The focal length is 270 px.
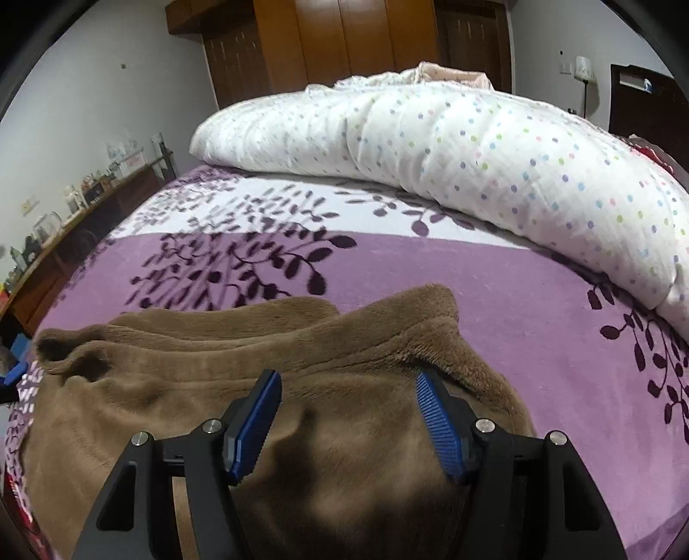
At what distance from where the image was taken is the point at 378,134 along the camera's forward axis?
0.28 m

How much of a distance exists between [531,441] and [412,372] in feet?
0.25

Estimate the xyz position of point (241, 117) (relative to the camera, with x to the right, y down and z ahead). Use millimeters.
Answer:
(-287, -499, 537)

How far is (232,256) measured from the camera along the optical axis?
0.999 ft

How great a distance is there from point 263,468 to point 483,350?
162 mm

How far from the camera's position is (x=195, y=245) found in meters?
0.34

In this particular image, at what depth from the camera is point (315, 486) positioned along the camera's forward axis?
101 millimetres

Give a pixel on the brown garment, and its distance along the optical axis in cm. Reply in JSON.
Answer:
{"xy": [301, 353], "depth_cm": 15.4}

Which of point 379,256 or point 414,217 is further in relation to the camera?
point 414,217

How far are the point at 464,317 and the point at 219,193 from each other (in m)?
0.53

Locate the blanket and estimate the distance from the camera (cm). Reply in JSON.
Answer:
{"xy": [473, 366], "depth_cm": 11.7}

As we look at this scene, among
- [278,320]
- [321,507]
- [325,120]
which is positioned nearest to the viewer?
[321,507]

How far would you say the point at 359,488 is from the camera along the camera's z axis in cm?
9.8

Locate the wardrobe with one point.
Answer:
(344, 38)

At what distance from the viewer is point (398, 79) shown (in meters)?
0.56

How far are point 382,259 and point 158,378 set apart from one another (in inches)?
8.77

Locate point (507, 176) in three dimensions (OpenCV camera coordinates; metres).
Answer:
(0.157, -0.126, 0.206)

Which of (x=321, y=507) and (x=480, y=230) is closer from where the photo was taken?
(x=321, y=507)

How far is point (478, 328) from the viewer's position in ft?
0.61

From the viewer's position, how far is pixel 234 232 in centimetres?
34.7
